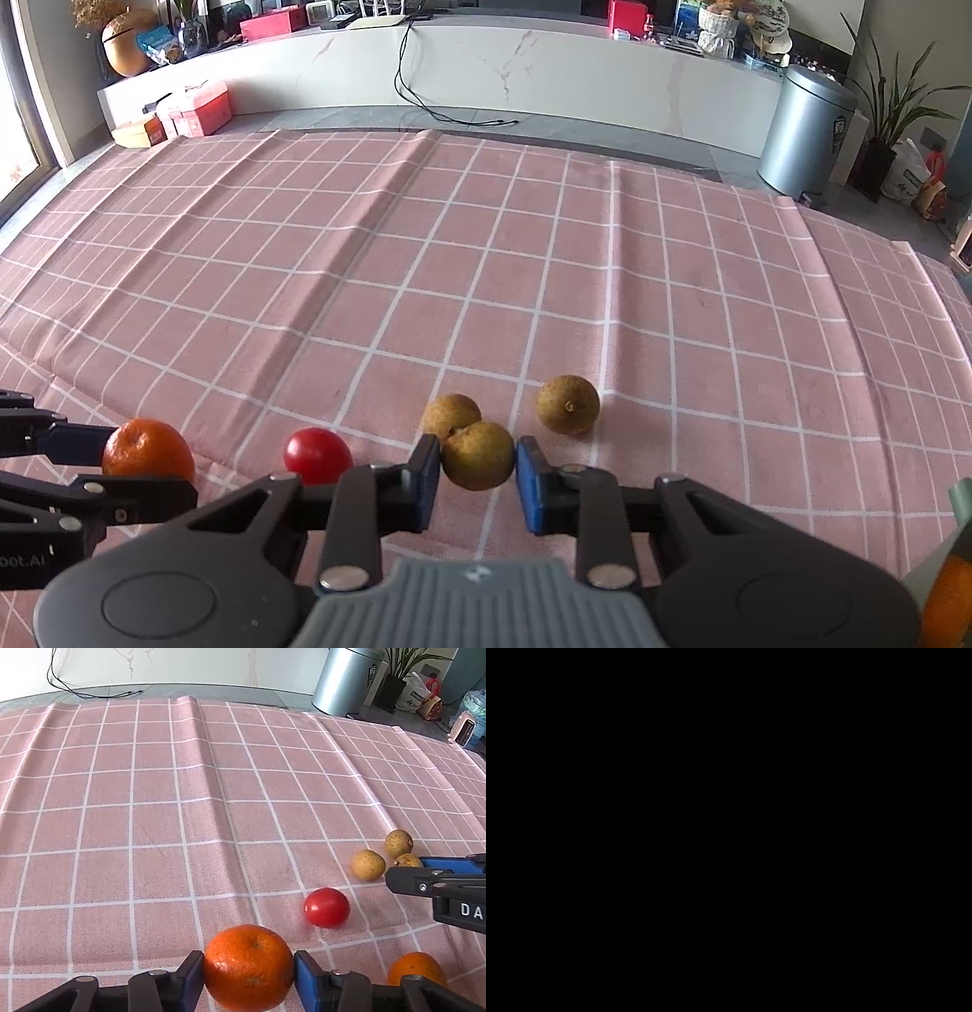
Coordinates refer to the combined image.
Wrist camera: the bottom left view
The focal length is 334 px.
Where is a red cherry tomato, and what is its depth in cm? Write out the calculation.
Pixel: (327, 908)
Opposite edges: (303, 907), (350, 907)
Apparent size = 350 - 303 = 47 px
True size: about 3.1 cm
Distance from the camera = focal length * true size / apparent size = 334 * 3.1 / 47 = 22.0 cm
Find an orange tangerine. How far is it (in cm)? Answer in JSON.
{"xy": [249, 969], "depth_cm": 13.0}
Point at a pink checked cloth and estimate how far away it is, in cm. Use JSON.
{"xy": [73, 850], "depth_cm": 21.2}
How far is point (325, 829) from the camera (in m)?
0.28
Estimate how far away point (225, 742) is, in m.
0.33
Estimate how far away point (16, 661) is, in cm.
93.0
